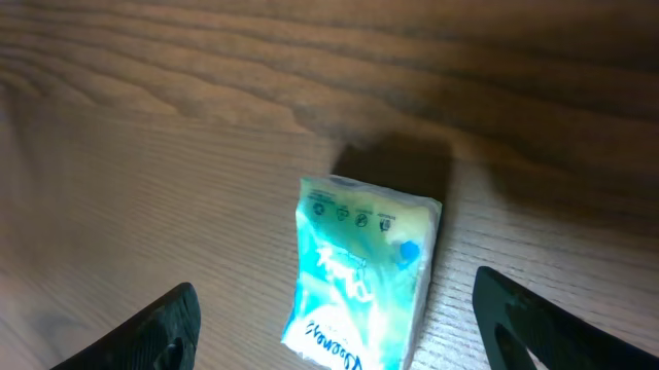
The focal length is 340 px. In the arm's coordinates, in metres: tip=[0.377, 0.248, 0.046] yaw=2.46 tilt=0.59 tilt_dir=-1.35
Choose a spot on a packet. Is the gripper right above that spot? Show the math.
Packet: at (367, 224)
Spot straight below the gripper: (358, 279)
Gap right in the image ≈ 0.003 m
Gap up in the image ≈ 0.019 m
Image right, in the arm's axes = (cos(yaw), sin(yaw)) = (cos(2.46), sin(2.46)) = (-0.777, 0.630)
Image up, in the arm's axes = (-sin(yaw), cos(yaw)) = (-0.630, -0.777)
Move = gap right × image right + gap up × image up = 0.003 × (-0.777, 0.630) + 0.019 × (-0.630, -0.777) = (-0.014, -0.013) m
New position = tip + move = (0.377, 0.248) + (-0.014, -0.013) = (0.363, 0.235) m
Length of the move = √((-0.014)² + (-0.013)²) = 0.019 m
Lined up (within 0.02 m)? 0.019 < 0.02, so yes
